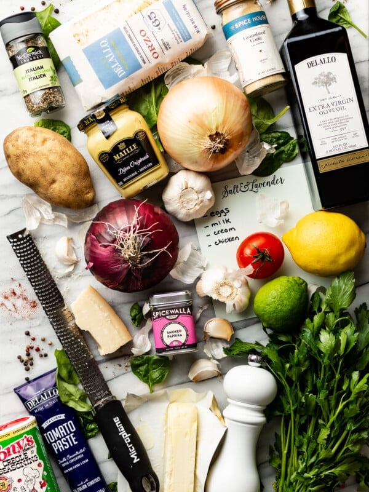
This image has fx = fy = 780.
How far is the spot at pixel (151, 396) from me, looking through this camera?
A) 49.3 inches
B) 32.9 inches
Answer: B
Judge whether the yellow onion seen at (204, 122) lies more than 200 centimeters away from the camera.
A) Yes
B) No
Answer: B
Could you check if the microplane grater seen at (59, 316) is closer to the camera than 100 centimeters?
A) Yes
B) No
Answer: A
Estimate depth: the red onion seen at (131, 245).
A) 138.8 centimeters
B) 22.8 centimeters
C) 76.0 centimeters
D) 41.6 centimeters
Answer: C
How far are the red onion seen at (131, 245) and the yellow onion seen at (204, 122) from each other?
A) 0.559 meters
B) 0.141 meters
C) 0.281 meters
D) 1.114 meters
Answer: B
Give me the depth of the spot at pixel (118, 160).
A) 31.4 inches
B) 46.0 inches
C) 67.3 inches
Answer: A
